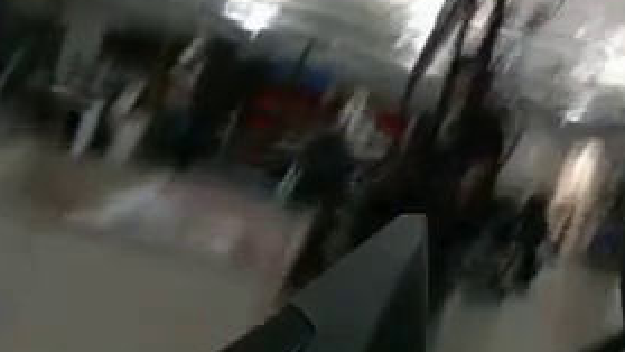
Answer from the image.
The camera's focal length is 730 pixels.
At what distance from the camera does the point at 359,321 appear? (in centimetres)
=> 7.2 cm
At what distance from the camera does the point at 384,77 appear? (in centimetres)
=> 475.8 cm
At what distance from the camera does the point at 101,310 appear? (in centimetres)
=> 48.1 cm
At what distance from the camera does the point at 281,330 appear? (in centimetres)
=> 7.1 cm
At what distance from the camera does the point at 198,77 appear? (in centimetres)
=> 499.7 cm
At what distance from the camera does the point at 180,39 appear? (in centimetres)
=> 501.9 cm
